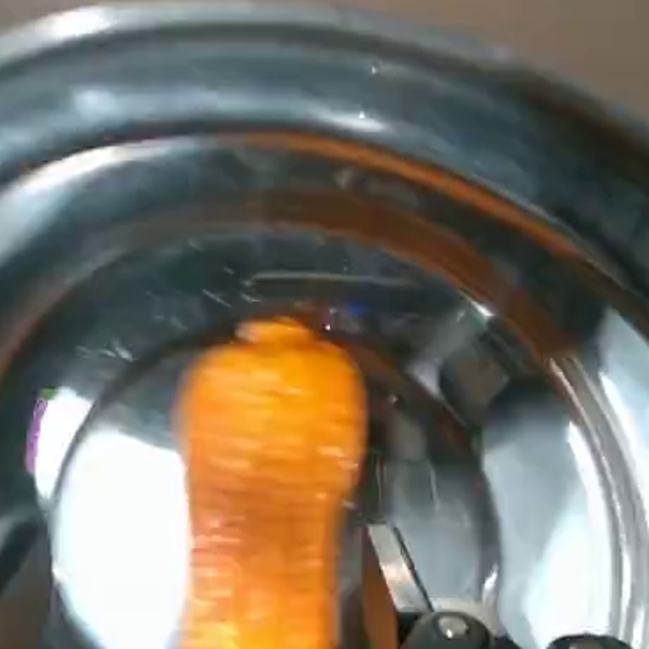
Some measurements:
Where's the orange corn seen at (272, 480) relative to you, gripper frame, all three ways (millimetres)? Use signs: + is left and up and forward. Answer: -15, 10, 12
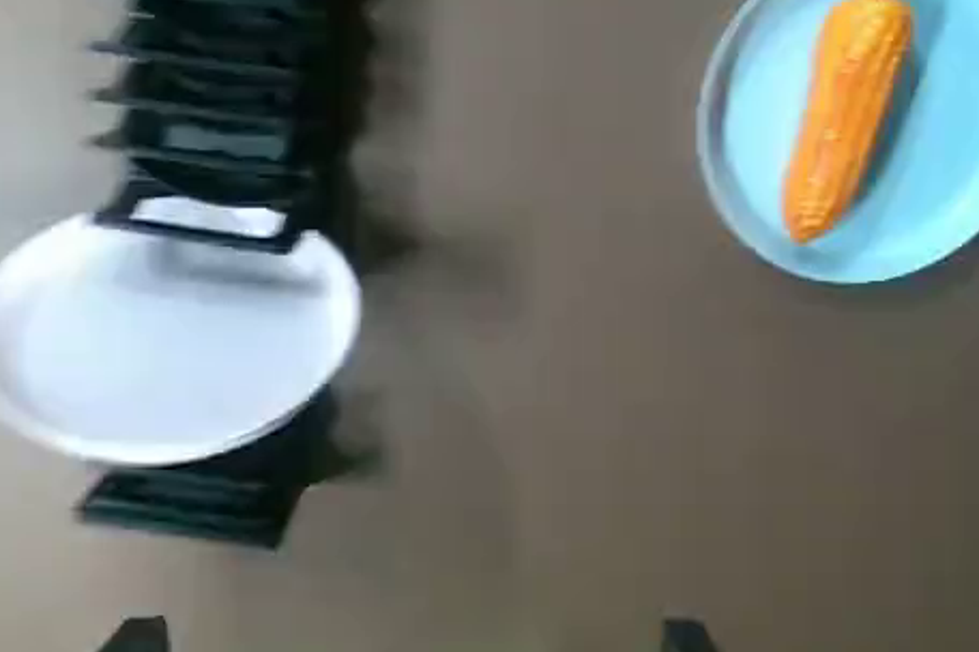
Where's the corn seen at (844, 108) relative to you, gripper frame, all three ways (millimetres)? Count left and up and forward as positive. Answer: -201, 140, 287
